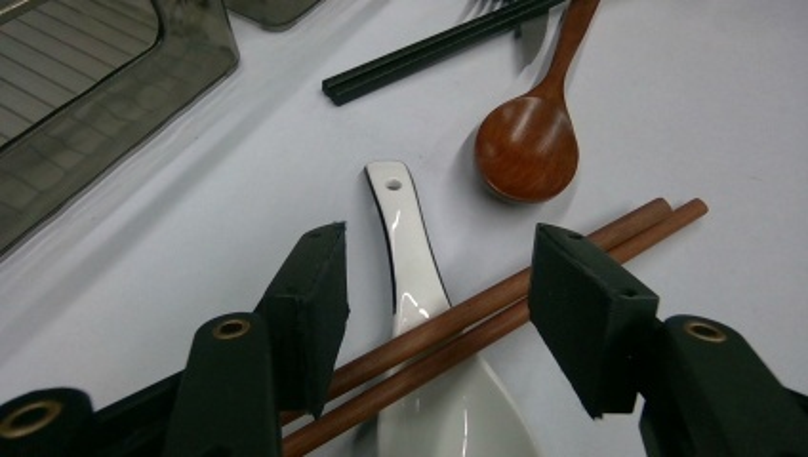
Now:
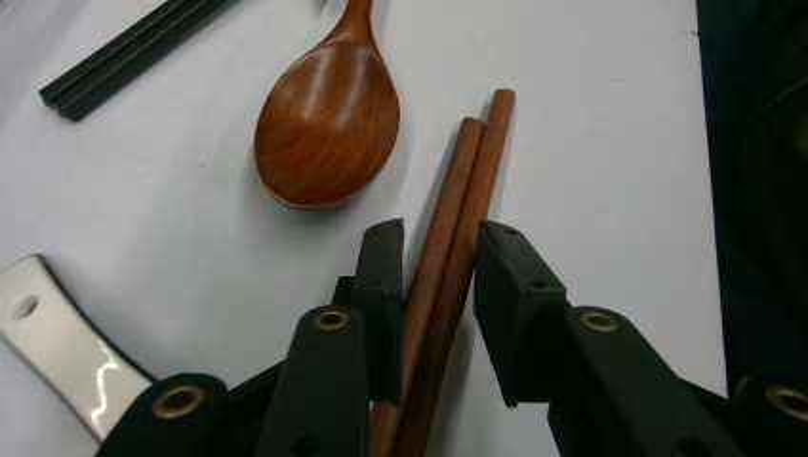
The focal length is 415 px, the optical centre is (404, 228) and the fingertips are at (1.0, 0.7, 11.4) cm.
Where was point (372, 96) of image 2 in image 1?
[557, 140]
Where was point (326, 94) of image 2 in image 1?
[529, 128]
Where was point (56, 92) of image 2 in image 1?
[334, 83]
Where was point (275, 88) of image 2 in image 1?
[491, 115]
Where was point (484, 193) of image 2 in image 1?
[638, 248]
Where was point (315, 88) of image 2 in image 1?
[523, 120]
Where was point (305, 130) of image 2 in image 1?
[508, 149]
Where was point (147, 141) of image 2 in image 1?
[384, 130]
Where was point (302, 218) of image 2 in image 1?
[488, 210]
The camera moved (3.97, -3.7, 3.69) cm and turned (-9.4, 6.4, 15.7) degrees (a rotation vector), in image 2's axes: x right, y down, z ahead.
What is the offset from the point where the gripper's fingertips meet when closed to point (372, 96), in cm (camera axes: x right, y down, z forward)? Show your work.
In image 1: (557, 140)
Lens distortion: small
Corrected for the turn = (557, 140) rotated by (9.4, -6.4, -15.7) degrees = (475, 37)
Parallax in x = 475 - 372 = 103 px
Pixels from centre = 475 - 404 = 71 px
Depth = (focal length × move right - pixels from centre × move ahead) / parallax = (415 × 3.97 - 71 × 3.69) / 103 = (1647.55 - 261.99) / 103 = 1385.56 / 103 = 13.5 cm
Right of the camera = (x - centre x) × depth / focal length = (372 - 404) × 13.5 / 415 = -1.0 cm
Down from the camera = (y - centre y) × depth / focal length = (96 - 228) × 13.5 / 415 = -4.3 cm
Offset = (right, down, depth) - fingertips = (-1.0, -4.3, 13.5) - (1.0, 0.7, 11.4) = (-2.0, -5.0, 2.1) cm
Between the fingers? no
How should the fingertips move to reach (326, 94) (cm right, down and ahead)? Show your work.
In image 1: (529, 128)
Lens distortion: small
Corrected for the turn = (529, 128) rotated by (9.4, -6.4, -15.7) degrees = (444, 31)
Parallax in x = 444 - 326 = 118 px
Pixels from centre = 444 - 404 = 40 px
Depth = (focal length × move right - pixels from centre × move ahead) / parallax = (415 × 3.97 - 40 × 3.69) / 118 = (1647.55 - 147.6) / 118 = 1499.95 / 118 = 12.7 cm
Right of the camera = (x - centre x) × depth / focal length = (326 - 404) × 12.7 / 415 = -2.4 cm
Down from the camera = (y - centre y) × depth / focal length = (94 - 228) × 12.7 / 415 = -4.1 cm
Offset = (right, down, depth) - fingertips = (-2.4, -4.1, 12.7) - (1.0, 0.7, 11.4) = (-3.4, -4.8, 1.3) cm
Between the fingers? no
